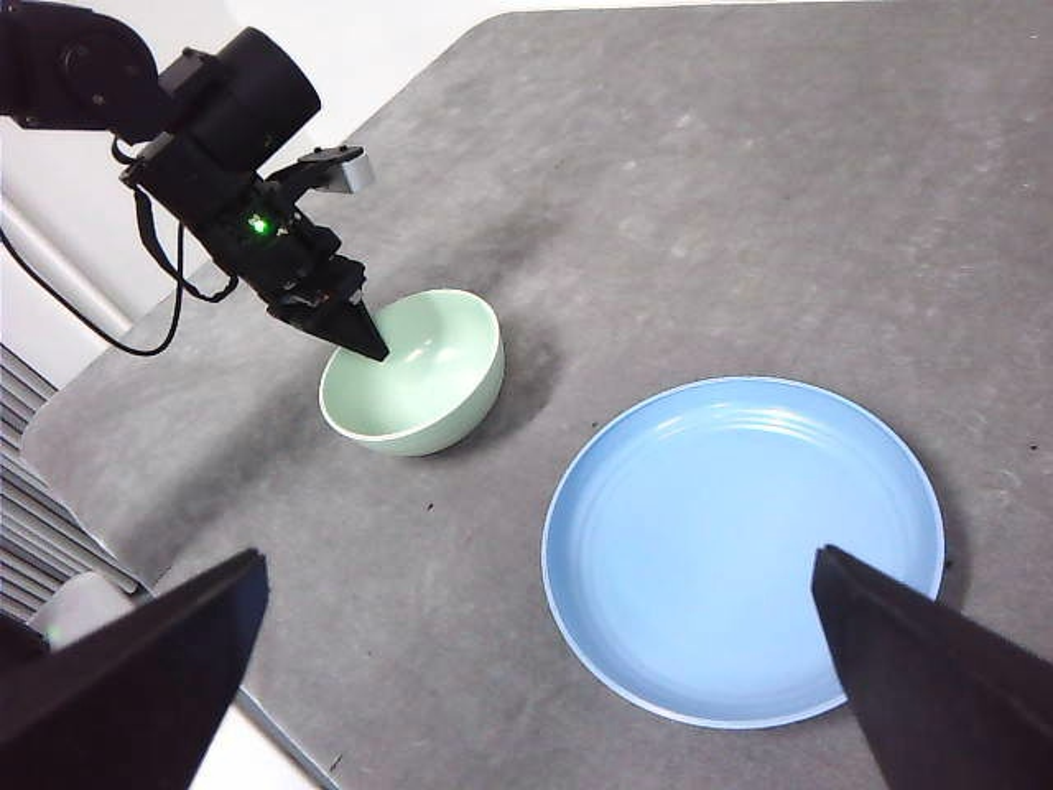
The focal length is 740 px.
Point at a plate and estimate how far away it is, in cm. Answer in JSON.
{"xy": [744, 552], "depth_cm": 39.4}
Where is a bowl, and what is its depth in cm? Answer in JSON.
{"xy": [431, 387], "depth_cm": 56.1}
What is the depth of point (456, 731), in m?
0.39
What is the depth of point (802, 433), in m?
0.42
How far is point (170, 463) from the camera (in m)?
0.61
